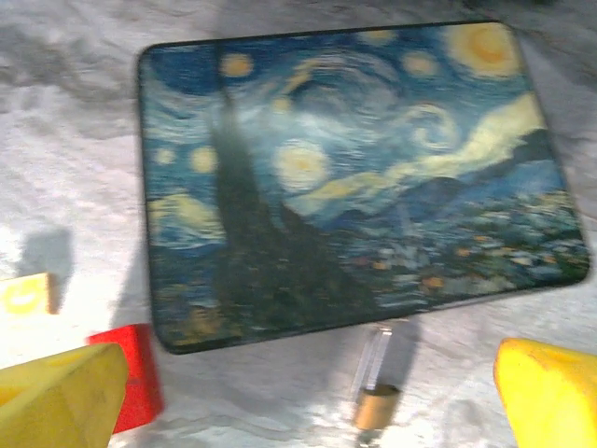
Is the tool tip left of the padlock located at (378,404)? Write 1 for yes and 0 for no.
1

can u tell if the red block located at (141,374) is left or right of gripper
left

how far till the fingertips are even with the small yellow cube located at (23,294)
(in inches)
roughly 5.0 in

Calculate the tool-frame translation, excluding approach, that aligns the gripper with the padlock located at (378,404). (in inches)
right by 1.8 in, down by 5.3 in

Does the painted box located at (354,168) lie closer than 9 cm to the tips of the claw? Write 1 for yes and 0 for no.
0

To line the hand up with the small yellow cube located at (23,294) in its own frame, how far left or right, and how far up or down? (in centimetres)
left by 19.0 cm, down by 7.5 cm

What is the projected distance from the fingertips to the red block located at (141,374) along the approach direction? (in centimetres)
roughly 9.1 cm

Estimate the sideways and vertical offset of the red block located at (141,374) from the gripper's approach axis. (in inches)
left by 4.0 in, down by 4.2 in

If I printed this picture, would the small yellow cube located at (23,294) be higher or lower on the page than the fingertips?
higher

